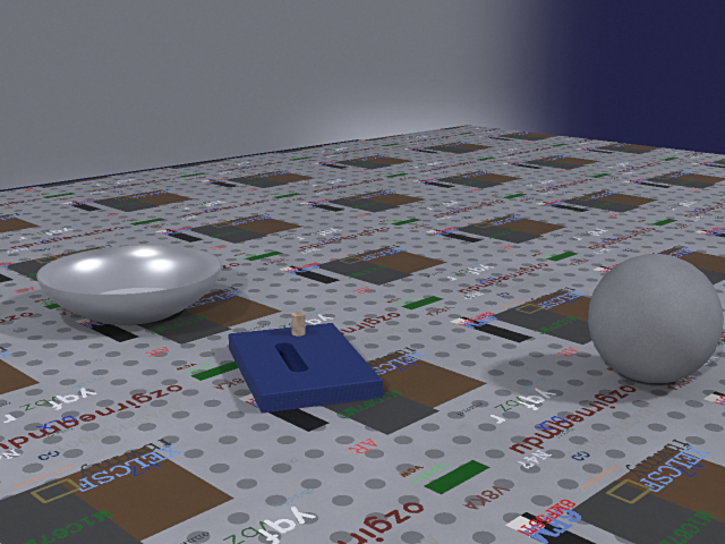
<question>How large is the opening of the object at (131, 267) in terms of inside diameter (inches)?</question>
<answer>approx. 4.4 inches</answer>
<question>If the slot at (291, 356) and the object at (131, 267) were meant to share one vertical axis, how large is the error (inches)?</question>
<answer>approx. 5.9 inches</answer>
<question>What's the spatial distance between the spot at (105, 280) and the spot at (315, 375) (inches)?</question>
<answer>approx. 8.7 inches</answer>
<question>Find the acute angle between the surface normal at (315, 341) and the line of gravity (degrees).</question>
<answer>approx. 0°</answer>
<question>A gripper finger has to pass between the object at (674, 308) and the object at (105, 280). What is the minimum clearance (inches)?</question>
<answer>approx. 9.0 inches</answer>
